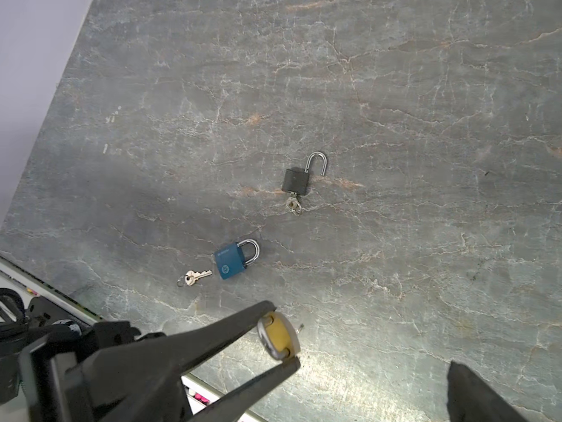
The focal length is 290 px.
How much more must the gripper move forward for its fingers to be level with the loose key located at x=195, y=276?
a. 27 centimetres
b. 58 centimetres
Answer:
a. 27 centimetres
Say whether the arm needs to shift left or right to align with the black padlock located at x=295, y=180.
a. left
b. right
Answer:
a. left
How far from the tips of my gripper is the blue padlock located at x=231, y=262?
a. 21 centimetres
b. 31 centimetres
Answer:
b. 31 centimetres
How much further along its pointing direction must the tool tip go to reach the level of the black padlock located at x=295, y=180?
a. 64 centimetres
b. 30 centimetres
Answer:
b. 30 centimetres
How much left-right adjustment before the fingers are lined up with the loose key located at x=195, y=276?
a. 16 centimetres to the right
b. 16 centimetres to the left
Answer:
b. 16 centimetres to the left
